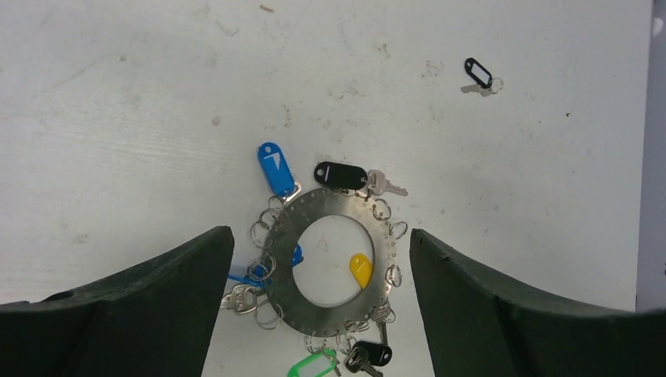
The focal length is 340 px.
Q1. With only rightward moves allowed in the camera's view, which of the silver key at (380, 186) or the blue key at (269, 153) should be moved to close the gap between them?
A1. The blue key.

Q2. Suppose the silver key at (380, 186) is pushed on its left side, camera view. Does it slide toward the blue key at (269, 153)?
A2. No.

